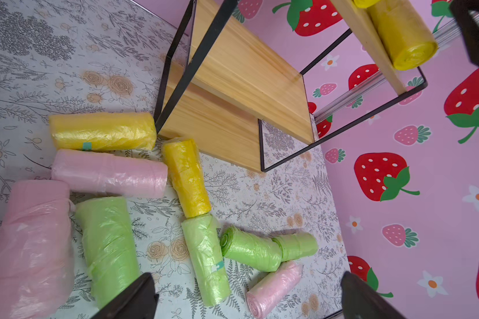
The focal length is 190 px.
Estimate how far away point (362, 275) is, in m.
0.673
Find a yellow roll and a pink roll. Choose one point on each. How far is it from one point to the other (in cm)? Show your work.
Yellow roll: at (92, 131), depth ≈ 28.1 cm
Pink roll: at (98, 173), depth ≈ 26.9 cm
Offset across the image ≈ 6.0 cm
Depth offset = 28.1 − 26.9 = 1.2 cm
Straight-line distance = √(offset across the image² + depth offset²) = √(6.0² + 1.2²) = 6.1 cm
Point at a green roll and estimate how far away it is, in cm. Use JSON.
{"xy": [101, 214], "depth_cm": 25.8}
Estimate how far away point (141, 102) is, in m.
0.387
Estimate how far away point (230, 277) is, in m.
0.383
